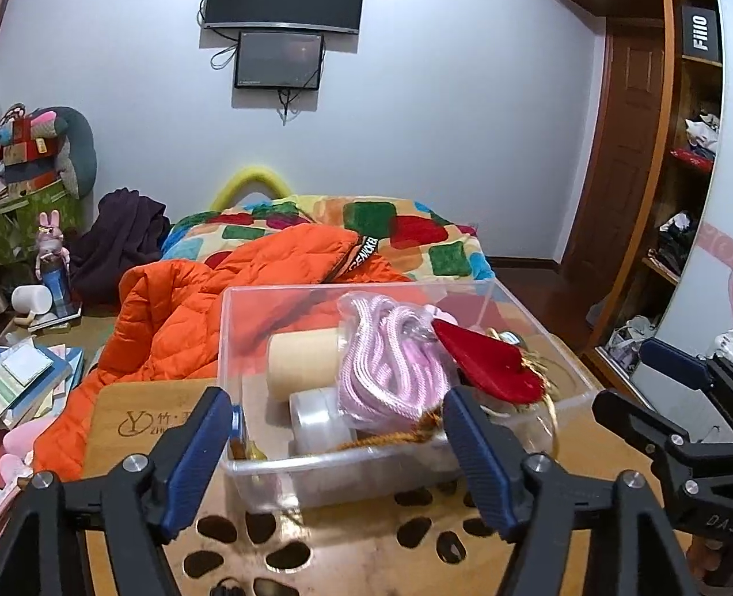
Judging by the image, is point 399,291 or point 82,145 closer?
point 399,291

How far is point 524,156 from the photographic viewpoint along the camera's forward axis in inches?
77.87

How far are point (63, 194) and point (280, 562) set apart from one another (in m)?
1.797

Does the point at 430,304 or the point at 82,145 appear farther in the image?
the point at 82,145

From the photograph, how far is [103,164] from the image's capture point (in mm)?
1329

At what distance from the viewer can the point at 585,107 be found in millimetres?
1869

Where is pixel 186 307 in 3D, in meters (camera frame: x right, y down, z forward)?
(-0.215, 0.011, 0.385)

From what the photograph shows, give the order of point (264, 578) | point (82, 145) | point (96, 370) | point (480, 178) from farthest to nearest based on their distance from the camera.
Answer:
point (480, 178), point (82, 145), point (96, 370), point (264, 578)

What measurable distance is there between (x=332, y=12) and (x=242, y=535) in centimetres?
183.5

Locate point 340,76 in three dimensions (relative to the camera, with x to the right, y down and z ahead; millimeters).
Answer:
(-108, -1084, 1491)

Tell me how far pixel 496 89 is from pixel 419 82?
1.620ft

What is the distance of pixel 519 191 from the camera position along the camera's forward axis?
2.117 metres

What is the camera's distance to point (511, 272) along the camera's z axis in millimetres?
2324

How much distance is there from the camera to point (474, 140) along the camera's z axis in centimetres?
184.8

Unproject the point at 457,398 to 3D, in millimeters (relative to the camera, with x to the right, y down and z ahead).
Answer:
(29, 32, 107)

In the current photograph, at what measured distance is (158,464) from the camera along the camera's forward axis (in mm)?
67

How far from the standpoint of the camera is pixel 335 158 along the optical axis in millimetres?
1720

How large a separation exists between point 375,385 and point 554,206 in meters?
2.584

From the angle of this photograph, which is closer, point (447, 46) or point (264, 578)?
point (264, 578)

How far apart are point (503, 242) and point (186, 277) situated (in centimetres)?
226.6

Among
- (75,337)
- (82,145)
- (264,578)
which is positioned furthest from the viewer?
(82,145)

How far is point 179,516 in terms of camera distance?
2.40 inches

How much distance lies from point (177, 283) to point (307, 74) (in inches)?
55.09
